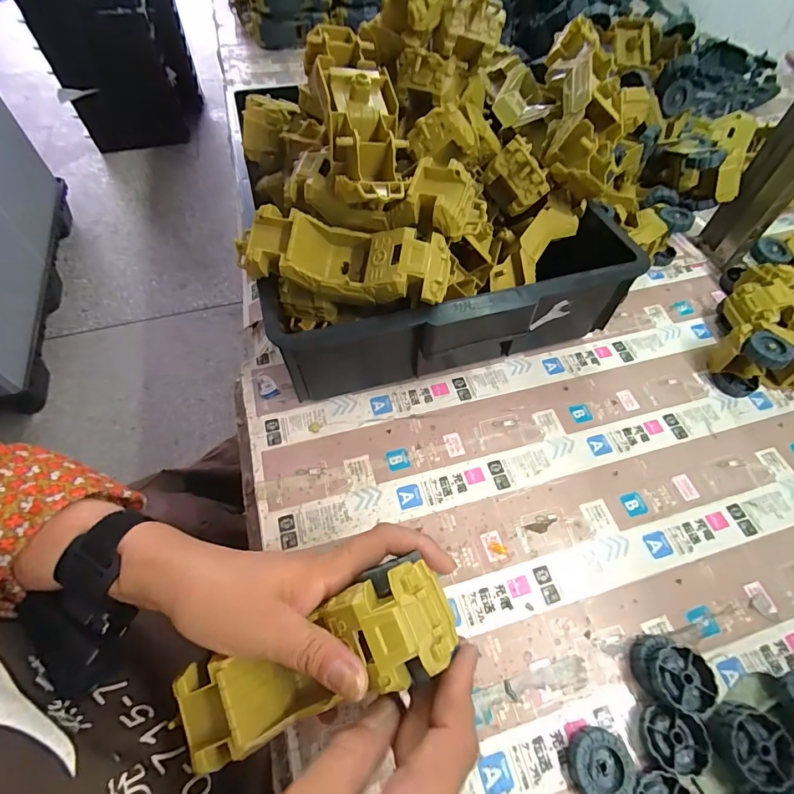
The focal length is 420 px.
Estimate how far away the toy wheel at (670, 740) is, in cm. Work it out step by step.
Edge pixels: (640, 740), (709, 740)
Real size ≈ 4.6 cm
Apparent size = 709 - 640 = 69 px
Distance = focal length · real size / apparent size = 420 · 4.6 / 69 = 28.0 cm
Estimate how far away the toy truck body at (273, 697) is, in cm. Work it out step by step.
Edge pixels: (185, 736), (447, 596)
Real size ≈ 16.6 cm
Apparent size = √((447 - 185)² + (736 - 596)²) = 297 px
Distance = focal length · real size / apparent size = 420 · 16.6 / 297 = 23.5 cm
